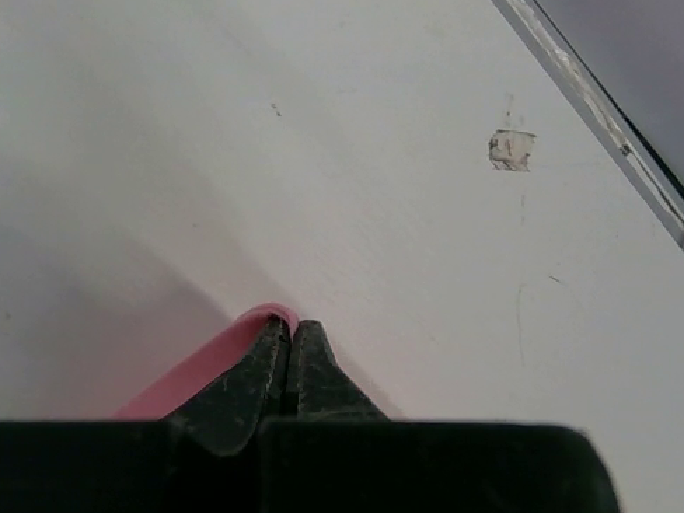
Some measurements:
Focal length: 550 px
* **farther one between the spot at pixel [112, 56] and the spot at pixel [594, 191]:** the spot at pixel [594, 191]
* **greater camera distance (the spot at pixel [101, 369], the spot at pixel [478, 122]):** the spot at pixel [478, 122]
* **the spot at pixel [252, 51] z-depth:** 218 mm
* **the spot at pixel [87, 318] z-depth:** 183 mm
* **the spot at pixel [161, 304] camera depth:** 194 mm
